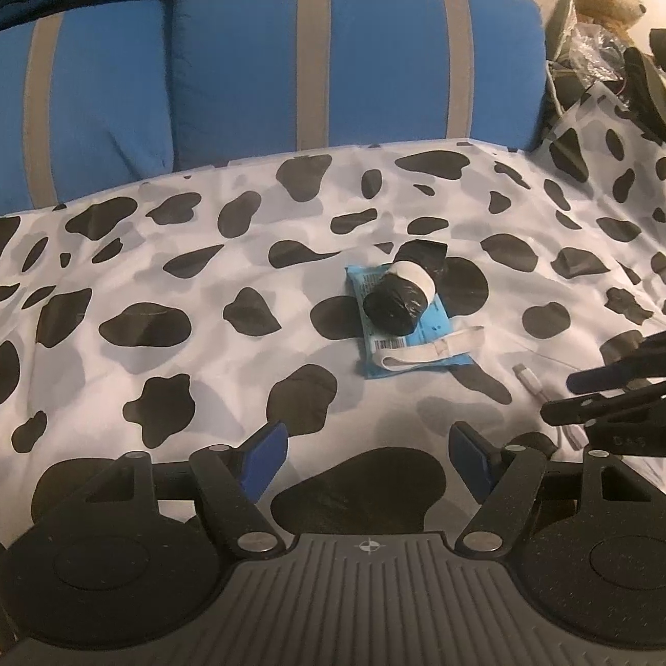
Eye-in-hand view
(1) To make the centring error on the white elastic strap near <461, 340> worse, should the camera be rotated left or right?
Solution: Left.
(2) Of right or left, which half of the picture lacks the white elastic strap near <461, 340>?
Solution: Left.
